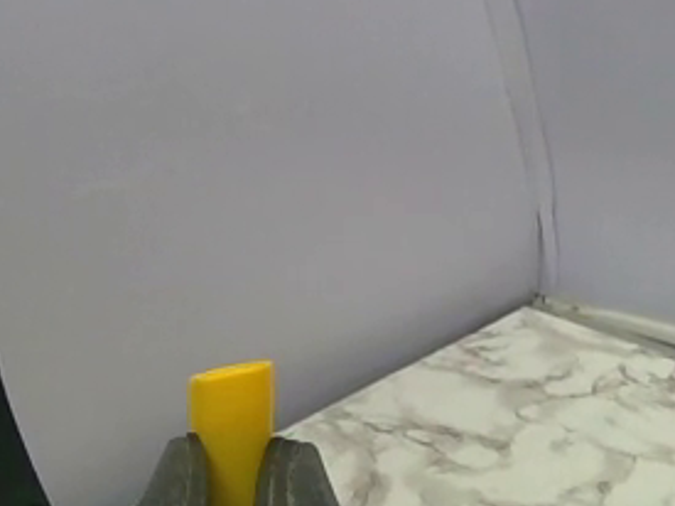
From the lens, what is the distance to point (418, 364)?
0.84 meters

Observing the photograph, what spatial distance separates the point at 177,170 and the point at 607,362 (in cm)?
36.8

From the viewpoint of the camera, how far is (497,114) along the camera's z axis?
87.3cm

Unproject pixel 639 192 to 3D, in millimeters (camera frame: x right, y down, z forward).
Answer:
(241, -46, 792)

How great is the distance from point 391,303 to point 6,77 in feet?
1.23

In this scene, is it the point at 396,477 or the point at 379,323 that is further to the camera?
the point at 379,323

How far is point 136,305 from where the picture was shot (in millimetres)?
734

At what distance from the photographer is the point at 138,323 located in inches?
29.04

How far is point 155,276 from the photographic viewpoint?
0.74m

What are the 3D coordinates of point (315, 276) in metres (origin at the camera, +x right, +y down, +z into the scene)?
(-0.019, 0.021, 0.811)

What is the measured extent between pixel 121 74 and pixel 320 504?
62.7cm

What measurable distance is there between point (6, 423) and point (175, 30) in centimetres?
55.3

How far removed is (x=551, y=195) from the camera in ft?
2.92

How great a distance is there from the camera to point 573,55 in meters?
0.80

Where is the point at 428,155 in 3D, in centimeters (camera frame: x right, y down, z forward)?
(7.7, -8.1, 84.5)

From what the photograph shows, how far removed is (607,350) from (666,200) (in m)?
0.13

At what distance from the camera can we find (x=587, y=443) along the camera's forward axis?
67.6 centimetres

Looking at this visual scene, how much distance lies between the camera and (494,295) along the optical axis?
2.994 ft

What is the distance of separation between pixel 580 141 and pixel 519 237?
0.393 ft
